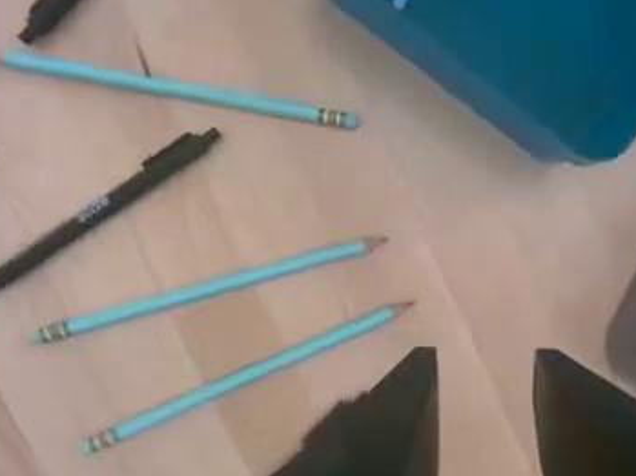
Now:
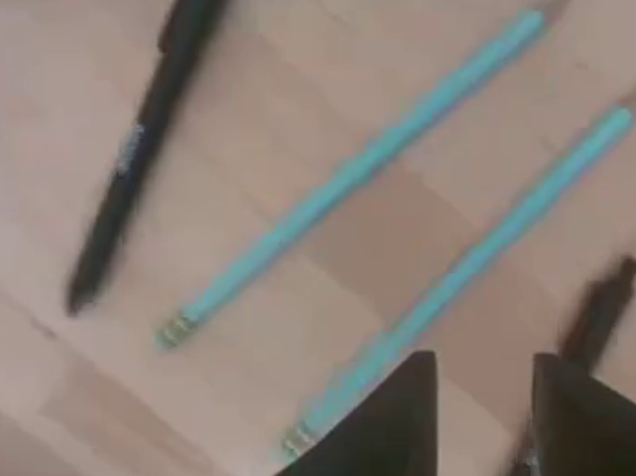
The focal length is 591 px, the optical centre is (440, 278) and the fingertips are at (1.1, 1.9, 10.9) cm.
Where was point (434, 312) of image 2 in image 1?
[242, 383]
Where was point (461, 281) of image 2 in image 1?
[267, 370]
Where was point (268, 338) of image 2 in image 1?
[117, 362]
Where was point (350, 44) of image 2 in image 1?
[256, 213]
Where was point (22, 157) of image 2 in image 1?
[9, 181]
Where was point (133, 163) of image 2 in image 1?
[89, 218]
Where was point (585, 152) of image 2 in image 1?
[362, 324]
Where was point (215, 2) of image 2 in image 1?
[191, 158]
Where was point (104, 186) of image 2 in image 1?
[58, 223]
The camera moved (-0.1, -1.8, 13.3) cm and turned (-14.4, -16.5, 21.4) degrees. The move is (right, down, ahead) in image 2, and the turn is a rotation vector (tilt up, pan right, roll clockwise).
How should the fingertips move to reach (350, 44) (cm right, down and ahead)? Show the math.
Match in image 1: (256, 213)
Lens distortion: small
Corrected for the turn = (256, 213) rotated by (14.4, 16.5, -21.4) degrees = (386, 107)
Disparity in y = 107 - 44 = 63 px
Pixels from centre = 107 - 278 = -171 px
Depth = (focal length * move down - pixels from centre * move ahead) / disparity = (591 * (-1.8) - (-171) * 13.3) / 63 = (-1063.8 - (-2274.3)) / 63 = 1210.5 / 63 = 19.2 cm
Right of the camera = (x - centre x) * depth / focal length = (350 - 440) * 19.2 / 591 = -2.9 cm
Down from the camera = (y - centre y) * depth / focal length = (44 - 278) * 19.2 / 591 = -7.6 cm
Offset = (right, down, depth) - fingertips = (-2.9, -7.6, 19.2) - (1.1, 1.9, 10.9) = (-4.0, -9.5, 8.3) cm
If I closed now, would that point be between the fingertips? no
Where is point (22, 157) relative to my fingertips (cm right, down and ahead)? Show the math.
Match in image 1: (9, 181)
Lens distortion: small
Corrected for the turn = (9, 181) rotated by (14.4, 16.5, -21.4) degrees = (186, 170)
Disparity in x = 186 - 22 = 164 px
Pixels from centre = 186 - 440 = -254 px
Depth = (focal length * move right - pixels from centre * move ahead) / disparity = (591 * (-0.1) - (-254) * 13.3) / 164 = (-59.1 - (-3378.2)) / 164 = 3319.1 / 164 = 20.2 cm
Right of the camera ~ -14.5 cm
Down from the camera ~ -4.2 cm
Offset = (right, down, depth) - fingertips = (-14.5, -4.2, 20.2) - (1.1, 1.9, 10.9) = (-15.6, -6.1, 9.3) cm
If I closed now, would that point be between the fingertips? no
